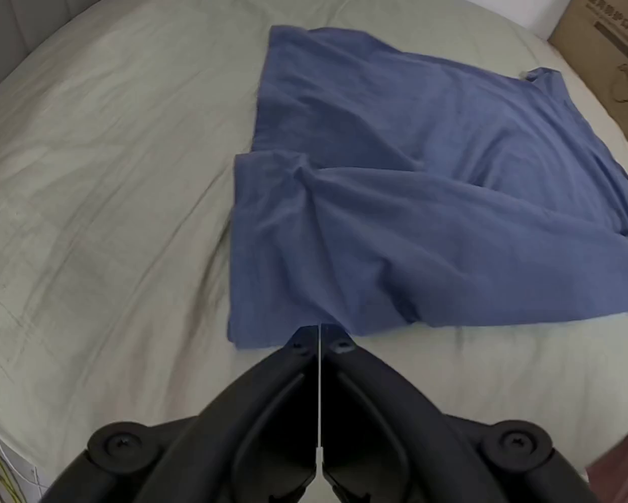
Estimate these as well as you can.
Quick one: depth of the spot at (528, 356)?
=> It's roughly 6.8 inches from the lens.
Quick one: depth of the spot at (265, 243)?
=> It's roughly 7.2 inches from the lens.
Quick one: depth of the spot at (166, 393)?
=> It's roughly 5.6 inches from the lens.
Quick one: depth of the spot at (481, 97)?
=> It's roughly 11.5 inches from the lens.
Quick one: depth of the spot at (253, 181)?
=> It's roughly 7.9 inches from the lens.
